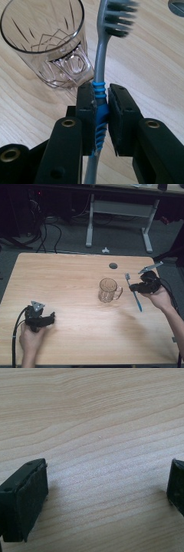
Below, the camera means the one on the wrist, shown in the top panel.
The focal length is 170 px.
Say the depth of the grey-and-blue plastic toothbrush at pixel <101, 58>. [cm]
10 centimeters.
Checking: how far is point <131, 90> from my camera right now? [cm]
23 centimeters.
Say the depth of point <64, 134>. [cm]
7 centimeters.
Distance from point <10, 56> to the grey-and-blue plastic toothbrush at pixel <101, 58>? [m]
0.21 meters.
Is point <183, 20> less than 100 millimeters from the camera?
No.
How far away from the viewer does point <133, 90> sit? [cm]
23 centimeters.
